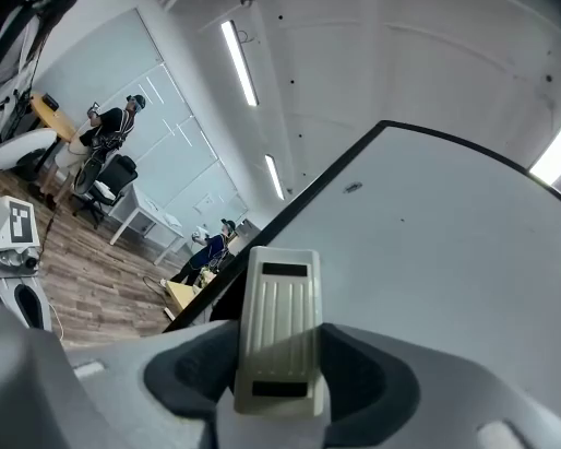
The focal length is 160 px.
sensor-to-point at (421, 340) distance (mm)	89
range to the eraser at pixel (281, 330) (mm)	87
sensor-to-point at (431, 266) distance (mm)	122
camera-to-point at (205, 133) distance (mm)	3482
